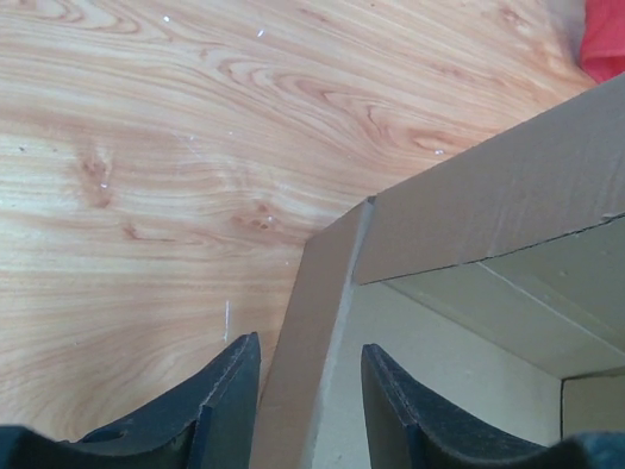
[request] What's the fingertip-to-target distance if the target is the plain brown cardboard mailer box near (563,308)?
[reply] 20.5 centimeters.
